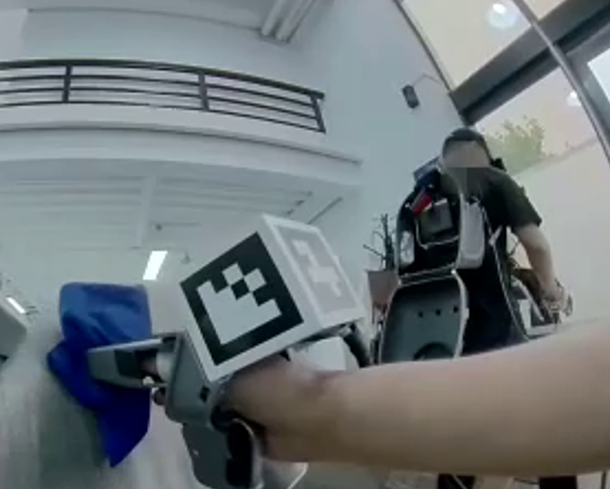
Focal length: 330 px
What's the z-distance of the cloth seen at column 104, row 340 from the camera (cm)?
Approximately 21.4 centimetres.
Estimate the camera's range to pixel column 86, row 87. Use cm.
Approximately 270.2 centimetres.
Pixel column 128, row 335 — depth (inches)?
Approximately 9.0 inches.
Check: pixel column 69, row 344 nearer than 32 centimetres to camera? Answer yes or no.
Yes.
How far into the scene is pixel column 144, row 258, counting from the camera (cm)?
Approximately 475.3 centimetres.
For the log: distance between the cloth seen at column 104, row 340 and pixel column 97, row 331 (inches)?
Approximately 0.3 inches.
